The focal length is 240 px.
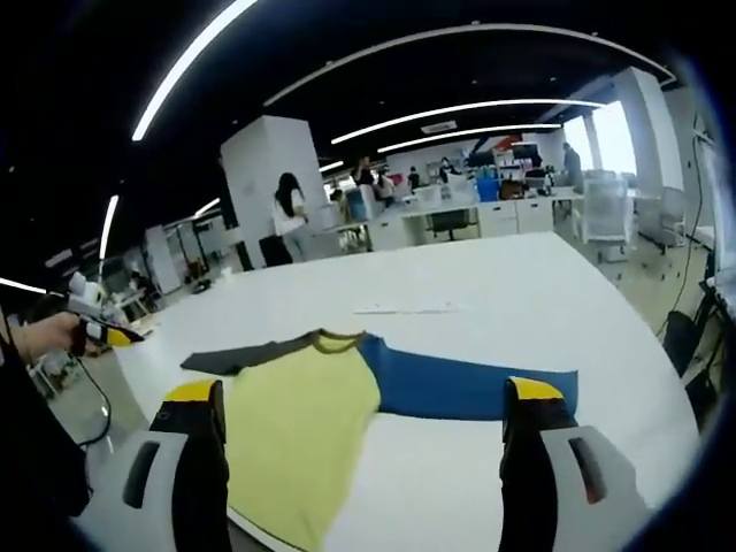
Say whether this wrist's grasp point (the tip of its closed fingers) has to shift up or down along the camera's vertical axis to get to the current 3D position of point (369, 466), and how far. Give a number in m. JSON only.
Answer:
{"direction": "down", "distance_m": 0.186}

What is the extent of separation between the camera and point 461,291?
2.027 ft

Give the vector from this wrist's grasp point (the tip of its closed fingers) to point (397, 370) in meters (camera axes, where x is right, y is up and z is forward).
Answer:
(0.049, -0.111, 0.278)

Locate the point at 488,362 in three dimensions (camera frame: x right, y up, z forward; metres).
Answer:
(0.211, -0.145, 0.355)

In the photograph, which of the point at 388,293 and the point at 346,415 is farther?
the point at 388,293

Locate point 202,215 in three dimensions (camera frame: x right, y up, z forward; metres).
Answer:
(-4.068, 1.553, 5.094)

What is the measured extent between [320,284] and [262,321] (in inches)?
11.66

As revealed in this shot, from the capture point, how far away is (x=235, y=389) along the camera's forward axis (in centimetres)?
43.9

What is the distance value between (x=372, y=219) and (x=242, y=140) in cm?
225.4

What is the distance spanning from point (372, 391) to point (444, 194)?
2.340m

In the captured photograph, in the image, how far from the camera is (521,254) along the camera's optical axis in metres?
0.729

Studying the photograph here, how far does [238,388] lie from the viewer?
0.439 m

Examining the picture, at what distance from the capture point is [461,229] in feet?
10.535

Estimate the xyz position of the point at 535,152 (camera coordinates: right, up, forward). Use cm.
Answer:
(340.3, 246.1, 345.8)

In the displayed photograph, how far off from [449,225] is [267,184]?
248.8 cm

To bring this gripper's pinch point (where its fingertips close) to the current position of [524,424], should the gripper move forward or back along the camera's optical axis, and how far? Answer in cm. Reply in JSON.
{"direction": "back", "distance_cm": 6.8}

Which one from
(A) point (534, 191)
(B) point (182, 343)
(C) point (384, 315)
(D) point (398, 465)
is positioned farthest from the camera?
(A) point (534, 191)

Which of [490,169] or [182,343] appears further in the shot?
[490,169]

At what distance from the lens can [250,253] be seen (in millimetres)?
3414

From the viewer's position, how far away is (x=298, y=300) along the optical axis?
87.0 centimetres

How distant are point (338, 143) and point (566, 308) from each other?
596.3cm

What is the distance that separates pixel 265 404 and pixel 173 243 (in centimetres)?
636.0

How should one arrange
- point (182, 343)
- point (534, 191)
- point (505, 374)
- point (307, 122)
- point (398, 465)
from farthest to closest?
point (307, 122)
point (534, 191)
point (182, 343)
point (505, 374)
point (398, 465)

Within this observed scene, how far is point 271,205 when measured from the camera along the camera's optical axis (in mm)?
2955

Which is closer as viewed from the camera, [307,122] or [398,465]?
[398,465]

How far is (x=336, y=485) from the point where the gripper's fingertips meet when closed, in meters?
0.224

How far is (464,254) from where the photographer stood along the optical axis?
0.879m
